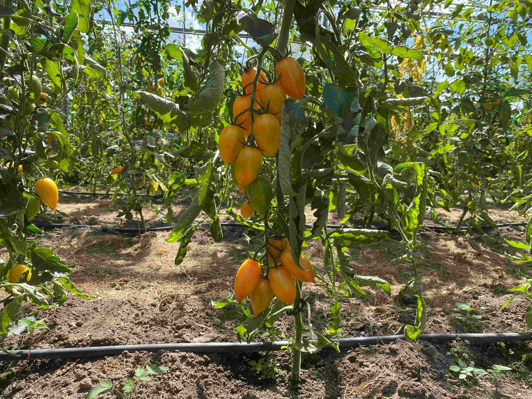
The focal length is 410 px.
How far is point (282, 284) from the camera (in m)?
0.661
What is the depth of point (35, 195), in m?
0.891
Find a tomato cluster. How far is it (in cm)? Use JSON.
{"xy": [261, 123], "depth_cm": 53.5}
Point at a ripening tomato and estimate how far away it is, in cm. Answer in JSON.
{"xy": [267, 134], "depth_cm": 53.7}
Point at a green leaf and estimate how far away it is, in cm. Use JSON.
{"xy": [289, 142], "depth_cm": 52.1}
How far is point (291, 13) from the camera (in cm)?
59.8
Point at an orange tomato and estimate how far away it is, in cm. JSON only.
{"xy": [247, 278], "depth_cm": 67.8}
